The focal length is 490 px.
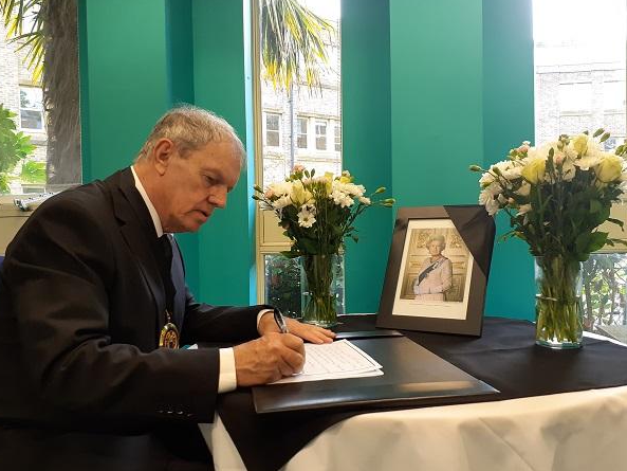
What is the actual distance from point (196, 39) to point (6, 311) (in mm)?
1807

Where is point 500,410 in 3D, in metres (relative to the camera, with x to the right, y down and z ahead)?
(0.32, 0.30, 0.82)

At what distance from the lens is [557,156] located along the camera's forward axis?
1.10m

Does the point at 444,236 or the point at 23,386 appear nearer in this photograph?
the point at 23,386

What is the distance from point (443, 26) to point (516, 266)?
3.53ft

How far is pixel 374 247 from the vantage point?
2.36 metres

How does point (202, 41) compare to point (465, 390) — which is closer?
point (465, 390)

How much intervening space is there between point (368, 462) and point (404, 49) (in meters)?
1.70

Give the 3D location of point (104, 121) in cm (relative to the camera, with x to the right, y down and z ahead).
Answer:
(-94, -51, 222)

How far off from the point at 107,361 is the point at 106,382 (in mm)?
36

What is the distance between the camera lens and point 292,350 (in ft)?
3.15

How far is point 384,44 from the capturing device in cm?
235

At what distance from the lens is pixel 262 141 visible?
2632mm

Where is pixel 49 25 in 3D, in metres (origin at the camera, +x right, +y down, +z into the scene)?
(-1.45, -1.15, 2.71)

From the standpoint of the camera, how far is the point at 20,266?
96 centimetres

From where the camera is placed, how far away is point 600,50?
2.41 metres

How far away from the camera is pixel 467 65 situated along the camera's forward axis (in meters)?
2.00

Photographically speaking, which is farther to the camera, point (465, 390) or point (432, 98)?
point (432, 98)

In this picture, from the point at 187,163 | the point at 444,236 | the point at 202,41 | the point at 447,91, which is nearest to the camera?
the point at 187,163

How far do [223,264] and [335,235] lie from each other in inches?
41.9

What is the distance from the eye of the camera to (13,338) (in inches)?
41.0

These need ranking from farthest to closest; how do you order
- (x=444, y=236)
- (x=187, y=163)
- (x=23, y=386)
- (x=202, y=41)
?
(x=202, y=41) → (x=444, y=236) → (x=187, y=163) → (x=23, y=386)

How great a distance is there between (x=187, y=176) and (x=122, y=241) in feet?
0.76
